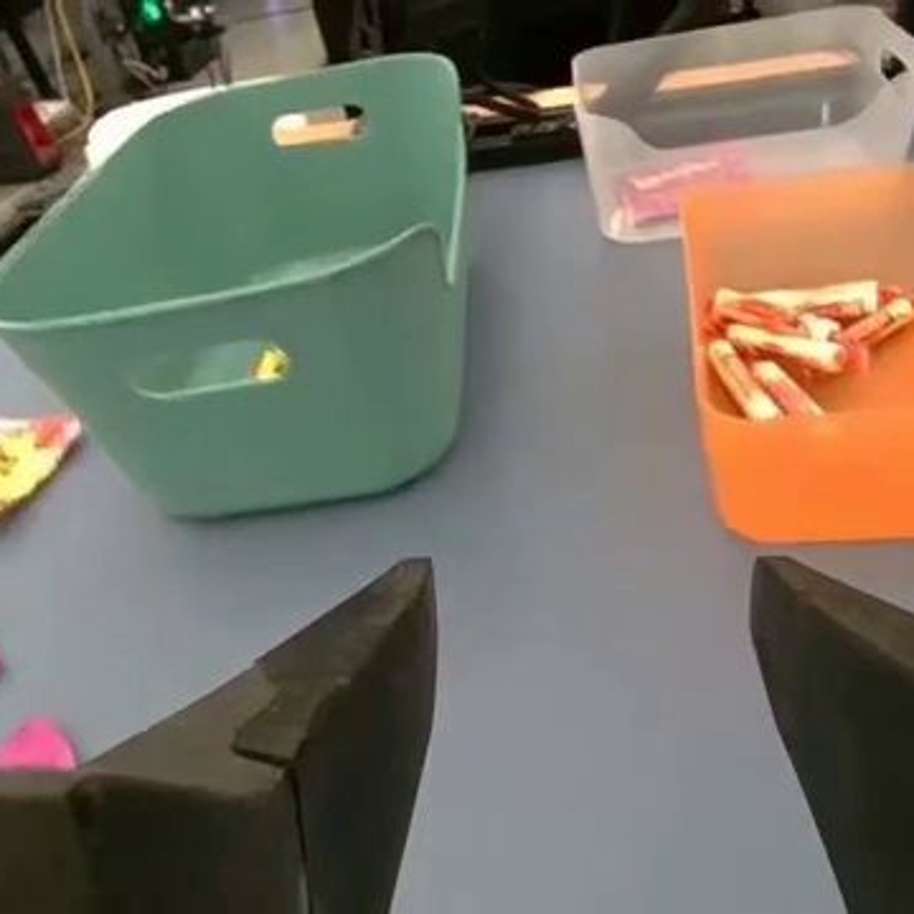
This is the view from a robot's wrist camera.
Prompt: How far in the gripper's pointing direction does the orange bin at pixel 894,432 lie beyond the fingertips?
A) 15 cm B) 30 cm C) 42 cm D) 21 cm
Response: A

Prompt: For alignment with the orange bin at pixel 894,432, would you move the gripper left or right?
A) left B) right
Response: B

